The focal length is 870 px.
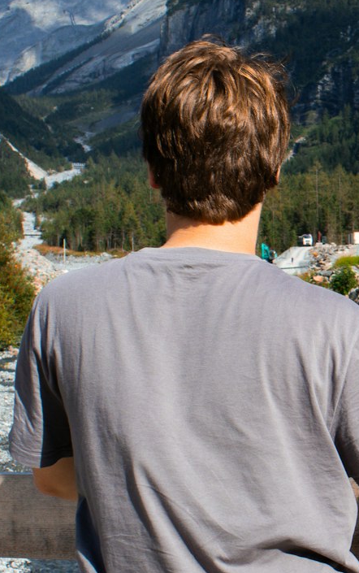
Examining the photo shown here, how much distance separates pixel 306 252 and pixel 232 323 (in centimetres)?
7936

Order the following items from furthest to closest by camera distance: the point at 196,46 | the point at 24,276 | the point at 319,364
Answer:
the point at 24,276 > the point at 196,46 > the point at 319,364

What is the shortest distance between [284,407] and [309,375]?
0.07m

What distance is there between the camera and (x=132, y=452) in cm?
145

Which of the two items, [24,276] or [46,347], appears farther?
[24,276]

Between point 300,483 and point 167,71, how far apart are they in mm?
780

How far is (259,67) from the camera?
164 centimetres

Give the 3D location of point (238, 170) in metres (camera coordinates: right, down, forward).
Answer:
(0.10, -0.21, 1.56)

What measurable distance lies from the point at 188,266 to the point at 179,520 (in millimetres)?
424

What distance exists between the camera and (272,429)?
140cm

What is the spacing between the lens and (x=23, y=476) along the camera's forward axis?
6.66 feet

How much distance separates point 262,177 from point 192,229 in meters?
0.16

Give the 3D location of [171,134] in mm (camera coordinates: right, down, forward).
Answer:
(-13, -267, 1563)

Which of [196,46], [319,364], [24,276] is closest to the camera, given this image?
[319,364]

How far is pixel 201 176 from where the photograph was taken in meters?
1.56

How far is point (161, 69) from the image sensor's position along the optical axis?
5.50 ft

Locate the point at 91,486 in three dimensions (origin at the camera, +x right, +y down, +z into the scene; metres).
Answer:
(-0.16, 0.35, 1.53)

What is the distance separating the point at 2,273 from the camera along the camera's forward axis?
4269 centimetres

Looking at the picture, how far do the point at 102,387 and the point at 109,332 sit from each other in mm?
94

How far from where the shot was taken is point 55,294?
60.5 inches

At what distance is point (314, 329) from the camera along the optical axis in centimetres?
139

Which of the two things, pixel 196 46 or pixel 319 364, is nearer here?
pixel 319 364
